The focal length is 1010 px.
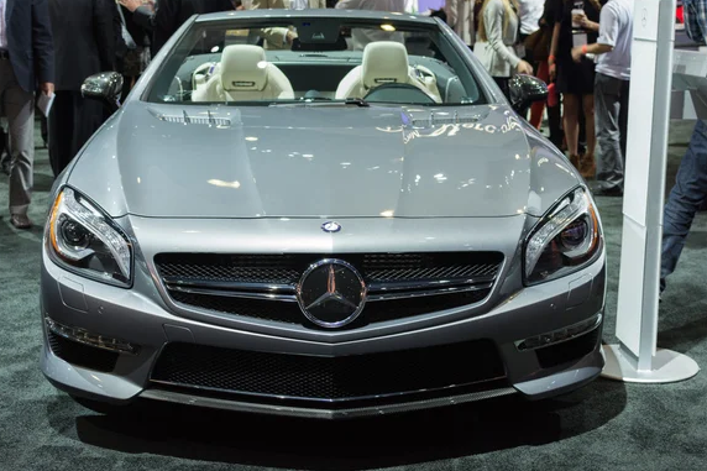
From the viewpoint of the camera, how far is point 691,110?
3648 mm

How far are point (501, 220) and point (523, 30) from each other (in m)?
6.92

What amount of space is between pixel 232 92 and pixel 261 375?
5.48 feet

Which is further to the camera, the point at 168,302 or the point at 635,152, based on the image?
the point at 635,152

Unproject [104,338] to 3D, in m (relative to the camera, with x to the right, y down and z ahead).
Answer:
(-0.64, 0.26, 2.60)

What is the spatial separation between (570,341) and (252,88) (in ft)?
5.89

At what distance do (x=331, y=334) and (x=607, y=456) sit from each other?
85cm

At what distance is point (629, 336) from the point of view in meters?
3.45

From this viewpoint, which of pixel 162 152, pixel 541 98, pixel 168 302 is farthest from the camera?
pixel 541 98

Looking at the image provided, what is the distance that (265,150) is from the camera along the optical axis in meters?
3.00

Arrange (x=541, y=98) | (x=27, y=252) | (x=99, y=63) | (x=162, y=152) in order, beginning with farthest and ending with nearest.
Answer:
1. (x=99, y=63)
2. (x=27, y=252)
3. (x=541, y=98)
4. (x=162, y=152)

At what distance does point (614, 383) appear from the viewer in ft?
10.9

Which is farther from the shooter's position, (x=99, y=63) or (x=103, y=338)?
(x=99, y=63)

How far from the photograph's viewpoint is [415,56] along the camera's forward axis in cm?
472

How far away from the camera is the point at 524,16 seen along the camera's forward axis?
9331mm

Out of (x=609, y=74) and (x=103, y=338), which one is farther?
(x=609, y=74)

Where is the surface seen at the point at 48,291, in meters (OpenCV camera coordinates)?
(-0.81, 0.15, 2.69)

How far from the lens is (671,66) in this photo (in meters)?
3.16

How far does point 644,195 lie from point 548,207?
656 millimetres

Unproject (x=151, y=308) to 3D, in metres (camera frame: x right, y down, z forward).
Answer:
(-0.50, 0.18, 2.53)

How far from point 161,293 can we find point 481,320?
2.64 ft

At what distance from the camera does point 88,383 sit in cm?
268

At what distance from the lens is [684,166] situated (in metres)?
3.98
